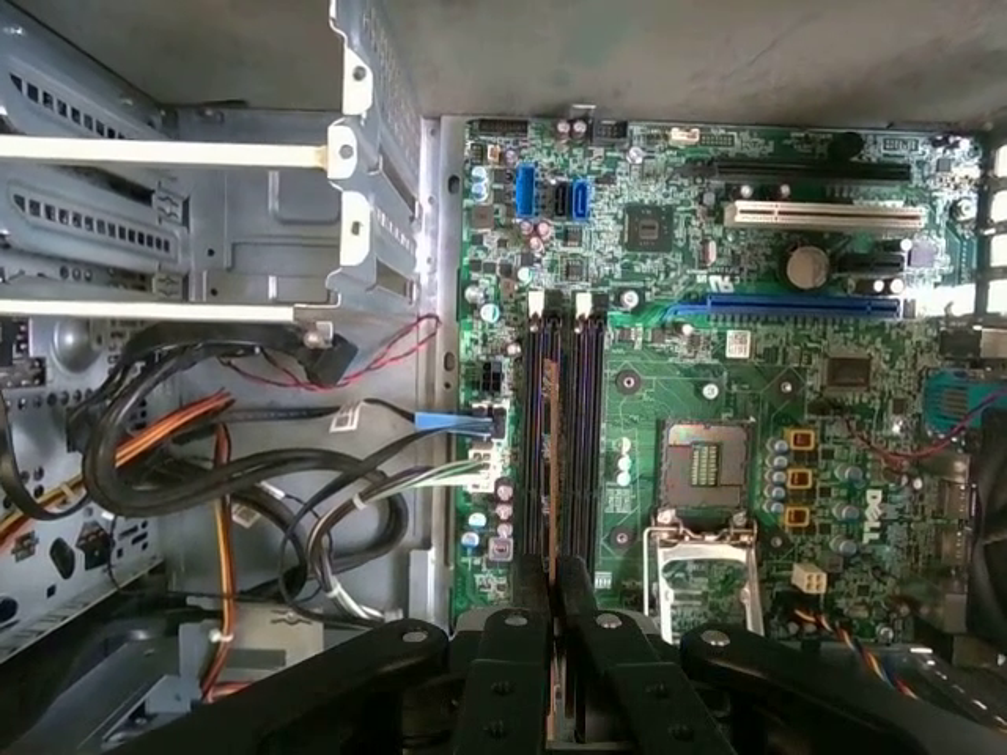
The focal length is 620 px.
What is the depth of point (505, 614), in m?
0.119
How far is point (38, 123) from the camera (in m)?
0.200
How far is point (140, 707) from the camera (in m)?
0.249
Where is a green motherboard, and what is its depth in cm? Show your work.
Position in the image: (735, 291)
Edge pixels: (461, 372), (925, 392)
Span in the image = √((925 − 461)² + (392 − 372)²) = 464 px
Physical span ≈ 22.3 cm
Distance from the camera = focal length × physical span / span in the image = 620 × 22.3 / 464 = 29.8 cm
